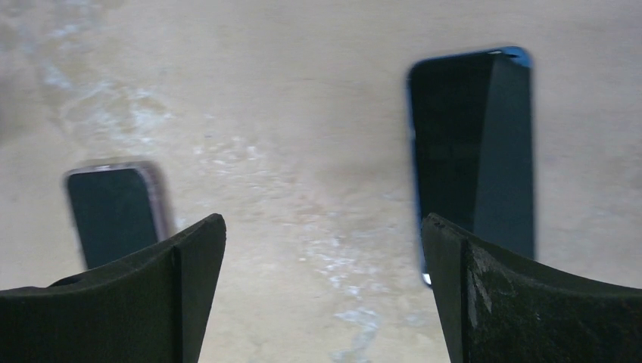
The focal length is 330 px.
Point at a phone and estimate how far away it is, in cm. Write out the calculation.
Location: (469, 88)
Edge pixels: (411, 154), (531, 152)
Span in pixels = sqrt((531 - 411)^2 + (154 - 152)^2) = 120 px
Physical span ≈ 7.0 cm
Distance from the camera = focal length * physical span / span in pixels = 330 * 7.0 / 120 = 19.2 cm
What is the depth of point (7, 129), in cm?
25.0
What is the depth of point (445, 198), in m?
0.210
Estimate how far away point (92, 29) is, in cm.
22.4
